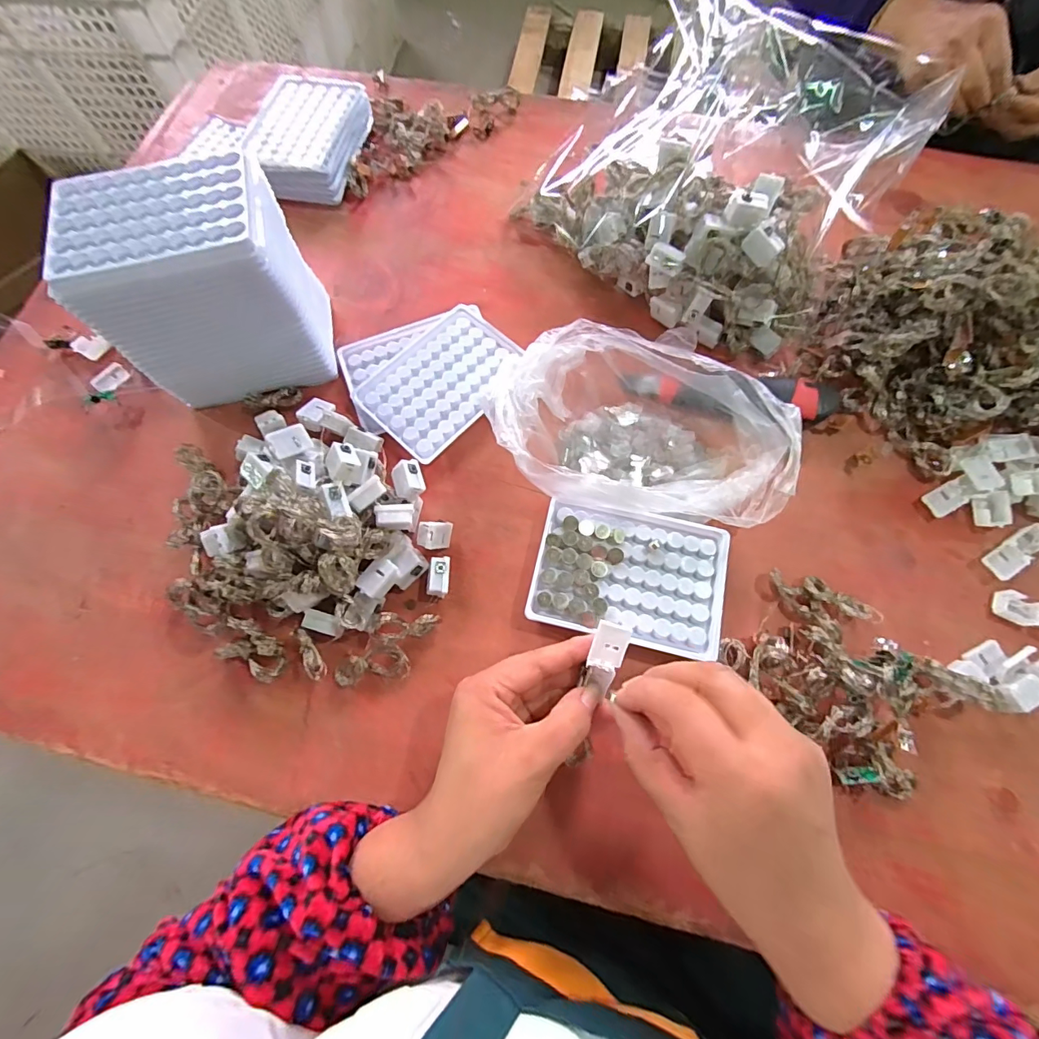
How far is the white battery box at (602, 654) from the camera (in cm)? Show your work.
Edges: (617, 623), (591, 690)
Physical size ≈ 4.3 cm
Size in pixels = sqrt((617 - 591)^2 + (690 - 623)^2) = 72 px
Focal length ≈ 470 px
Distance from the camera = focal length * physical size / size in pixels = 470 * 4.3 / 72 = 28.1 cm
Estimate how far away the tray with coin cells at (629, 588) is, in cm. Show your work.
Edges: (536, 558), (724, 598)
Physical size ≈ 13.7 cm
Size in pixels = sqrt((724 - 536)^2 + (598 - 558)^2) = 192 px
Distance from the camera = focal length * physical size / size in pixels = 470 * 13.7 / 192 = 33.5 cm
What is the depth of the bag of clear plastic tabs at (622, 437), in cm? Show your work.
Edges: (485, 392), (800, 471)
Physical size ≈ 24.4 cm
Size in pixels = sqrt((800 - 485)^2 + (471 - 392)^2) = 325 px
Distance from the camera = focal length * physical size / size in pixels = 470 * 24.4 / 325 = 35.3 cm
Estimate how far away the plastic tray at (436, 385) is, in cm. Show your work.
Edges: (384, 432), (495, 328)
Physical size ≈ 13.0 cm
Size in pixels = sqrt((495 - 384)^2 + (432 - 328)^2) = 152 px
Distance from the camera = focal length * physical size / size in pixels = 470 * 13.0 / 152 = 40.2 cm
